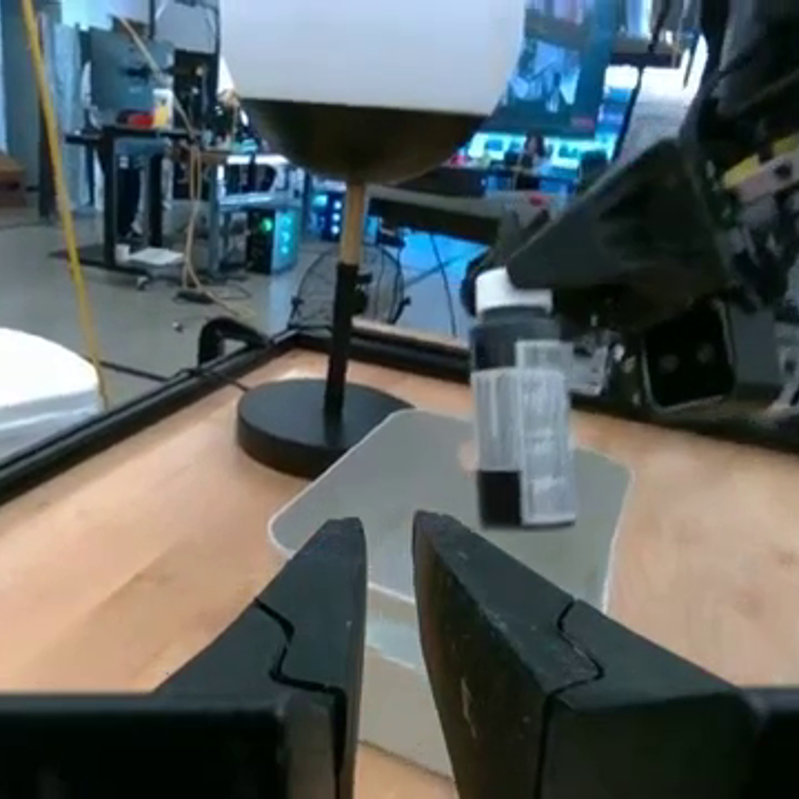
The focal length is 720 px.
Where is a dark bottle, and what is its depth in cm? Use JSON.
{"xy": [524, 467], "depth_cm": 25.0}
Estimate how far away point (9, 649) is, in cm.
33.1
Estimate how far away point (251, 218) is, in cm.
483.9
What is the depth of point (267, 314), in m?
3.91
